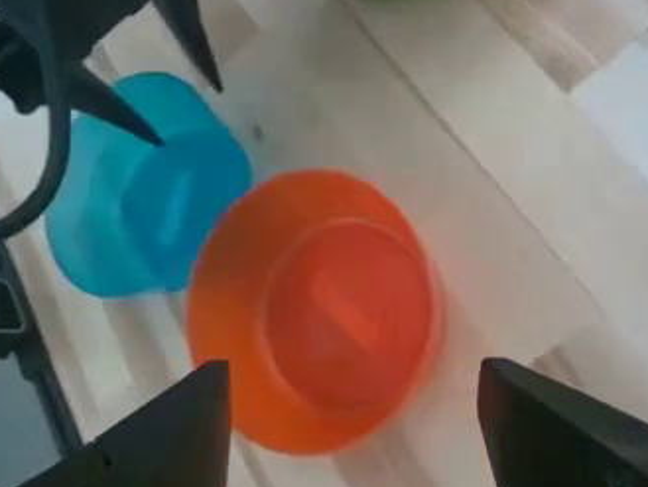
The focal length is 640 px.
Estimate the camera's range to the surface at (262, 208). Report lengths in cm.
Approximately 29.0 cm
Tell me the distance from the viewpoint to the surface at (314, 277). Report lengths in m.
Approximately 0.309 m
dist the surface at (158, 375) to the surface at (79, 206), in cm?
Approximately 10.6 cm
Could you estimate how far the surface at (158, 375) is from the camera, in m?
Approximately 0.349 m
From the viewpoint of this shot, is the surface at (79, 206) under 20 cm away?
No
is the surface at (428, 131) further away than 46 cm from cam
No
